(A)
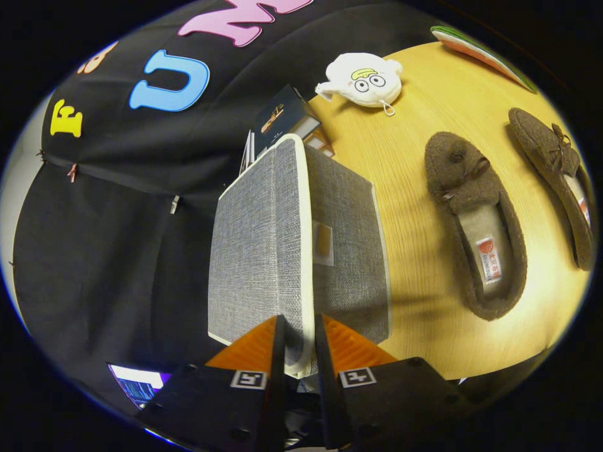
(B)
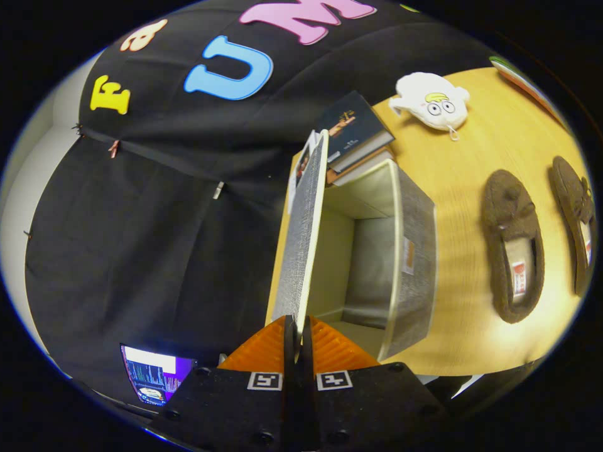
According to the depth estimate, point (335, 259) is 411 mm from the camera.
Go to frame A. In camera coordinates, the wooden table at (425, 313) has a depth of 214 mm.
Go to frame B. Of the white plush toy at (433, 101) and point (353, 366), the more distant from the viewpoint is the white plush toy at (433, 101).
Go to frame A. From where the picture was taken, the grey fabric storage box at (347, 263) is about 199 mm away.
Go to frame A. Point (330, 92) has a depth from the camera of 345 mm.
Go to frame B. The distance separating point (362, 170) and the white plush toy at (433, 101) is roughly 250 mm.
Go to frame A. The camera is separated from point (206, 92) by 532 mm.
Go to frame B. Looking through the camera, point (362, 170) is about 424 mm away.
